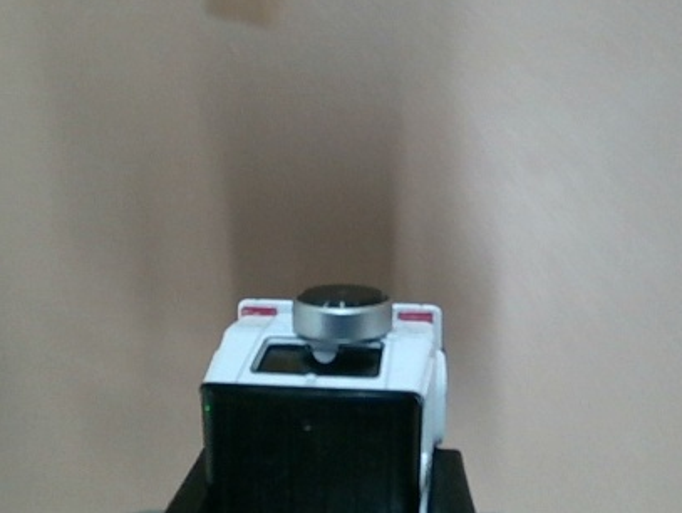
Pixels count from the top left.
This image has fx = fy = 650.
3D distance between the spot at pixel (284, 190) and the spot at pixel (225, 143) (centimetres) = 2.4
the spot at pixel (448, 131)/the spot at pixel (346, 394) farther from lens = spot at pixel (448, 131)
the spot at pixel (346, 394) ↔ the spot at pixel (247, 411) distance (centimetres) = 2.0
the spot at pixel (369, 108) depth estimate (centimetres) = 20.7
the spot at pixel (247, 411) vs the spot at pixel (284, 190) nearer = spot at pixel (247, 411)
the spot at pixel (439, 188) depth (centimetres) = 21.0
